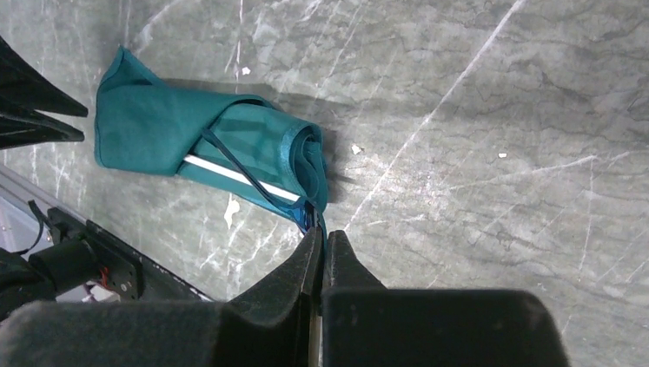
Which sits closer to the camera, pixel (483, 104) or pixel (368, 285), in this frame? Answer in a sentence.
Pixel (368, 285) is in front.
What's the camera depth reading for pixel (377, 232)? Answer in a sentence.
The camera is 28.3 centimetres from pixel (377, 232).
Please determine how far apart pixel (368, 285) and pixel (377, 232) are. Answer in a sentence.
I'd say 20.0 centimetres.
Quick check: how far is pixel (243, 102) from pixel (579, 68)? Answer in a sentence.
It's about 21.9 centimetres.
